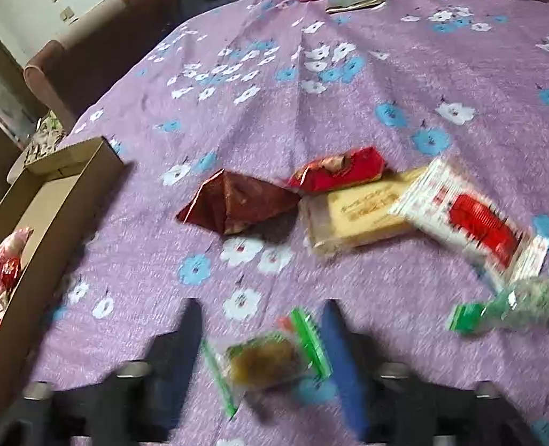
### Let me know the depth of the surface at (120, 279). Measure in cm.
approximately 21.0 centimeters

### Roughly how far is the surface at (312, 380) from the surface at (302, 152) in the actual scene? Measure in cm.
approximately 14.2 centimeters

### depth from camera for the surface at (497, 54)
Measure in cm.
approximately 20.6 centimeters

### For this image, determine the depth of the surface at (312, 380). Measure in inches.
approximately 5.1 inches

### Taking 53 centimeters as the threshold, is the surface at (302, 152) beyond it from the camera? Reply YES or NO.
NO

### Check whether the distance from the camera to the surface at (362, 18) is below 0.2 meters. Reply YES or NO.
NO

